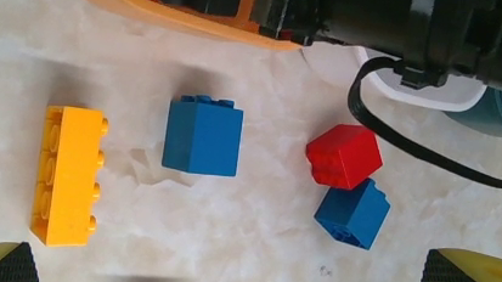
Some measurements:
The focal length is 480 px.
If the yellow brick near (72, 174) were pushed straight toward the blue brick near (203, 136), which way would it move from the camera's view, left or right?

right

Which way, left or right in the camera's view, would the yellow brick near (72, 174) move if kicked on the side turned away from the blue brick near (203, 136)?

right

